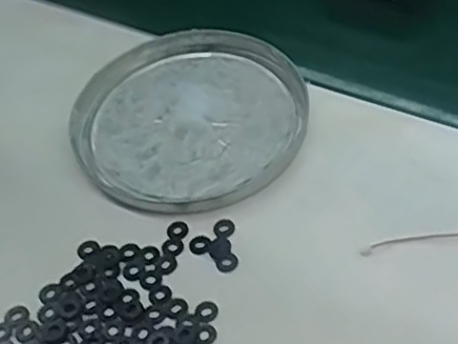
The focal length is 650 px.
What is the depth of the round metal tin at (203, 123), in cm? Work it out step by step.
Edges: (69, 118), (309, 118)
Physical size ≈ 13.7 cm
Size in pixels = 309 − 69 = 240 px
Distance from the camera = focal length × physical size ÷ size in pixels = 650 × 13.7 ÷ 240 = 37.1 cm
